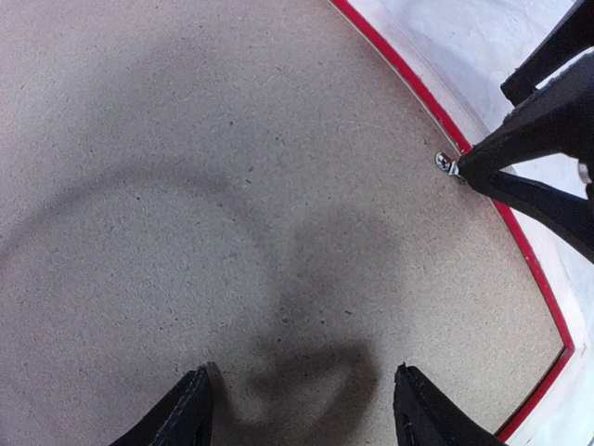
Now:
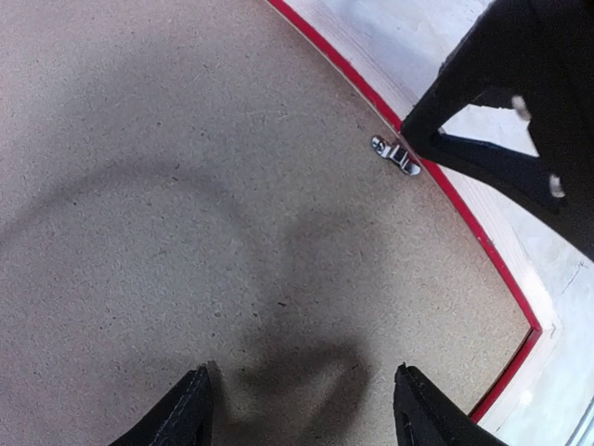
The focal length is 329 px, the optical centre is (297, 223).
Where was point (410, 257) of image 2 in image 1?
[466, 273]
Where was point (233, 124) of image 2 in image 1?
[307, 131]
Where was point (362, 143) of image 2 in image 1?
[428, 159]
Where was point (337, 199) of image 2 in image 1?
[405, 213]
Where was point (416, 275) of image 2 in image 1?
[470, 290]
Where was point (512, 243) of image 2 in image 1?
[555, 265]
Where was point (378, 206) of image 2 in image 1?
[441, 222]
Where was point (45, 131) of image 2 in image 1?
[105, 120]
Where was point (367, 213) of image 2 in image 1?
[430, 228]
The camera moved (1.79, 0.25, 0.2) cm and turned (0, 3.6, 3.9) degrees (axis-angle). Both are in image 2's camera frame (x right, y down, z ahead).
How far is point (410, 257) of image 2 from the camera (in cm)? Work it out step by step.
Same point in image 1: (466, 273)
Lens distortion: too large to triangulate
Depth by eye ≈ 12.1 cm
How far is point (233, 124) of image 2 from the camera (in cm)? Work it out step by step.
Same point in image 1: (307, 131)
Lens distortion: small
Corrected for the turn = (307, 131) rotated by (0, -3.6, -3.9) degrees = (280, 131)
Disparity in x = 280 − 233 = 47 px
Pixels from centre = 280 − 297 = -17 px
Depth = (focal length × move right − pixels from centre × move ahead) / disparity = (329 × 1.79 − (-17) × 0.2) / 47 = (588.91 − (-3.4)) / 47 = 592.31 / 47 = 12.6 cm
